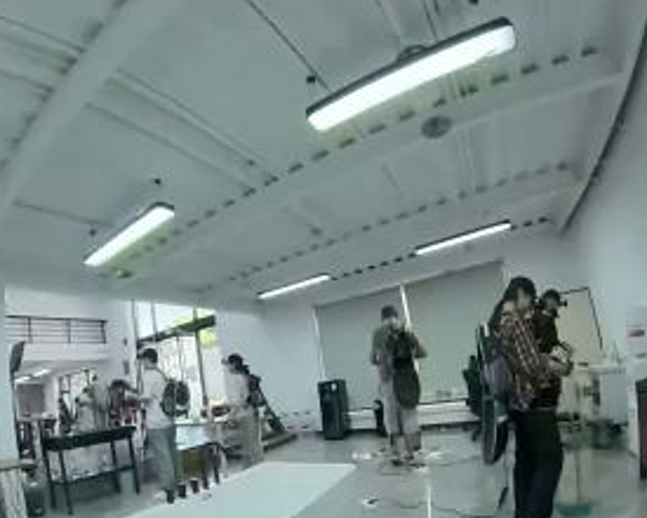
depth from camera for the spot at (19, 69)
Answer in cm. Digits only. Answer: 143.4
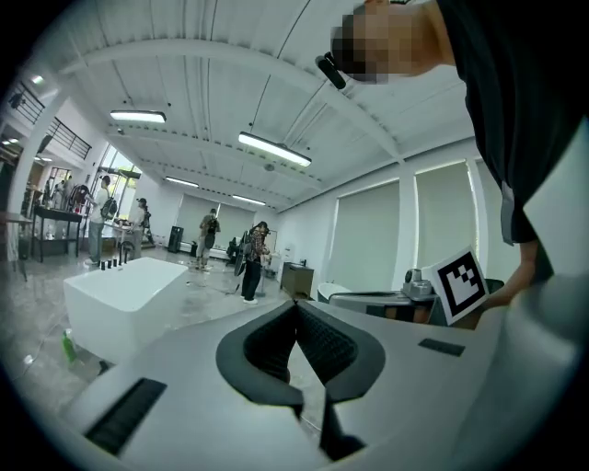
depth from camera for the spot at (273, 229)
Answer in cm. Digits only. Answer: 514.4
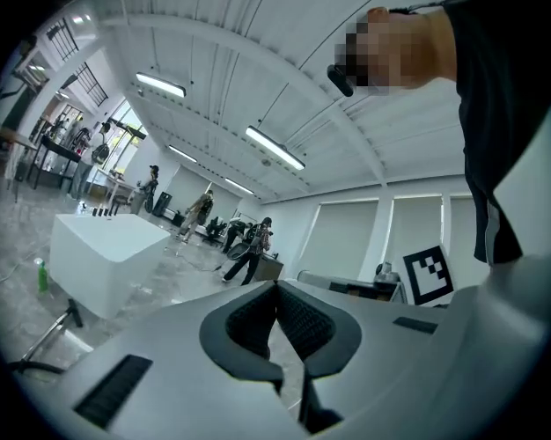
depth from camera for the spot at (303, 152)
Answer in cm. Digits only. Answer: 240.2
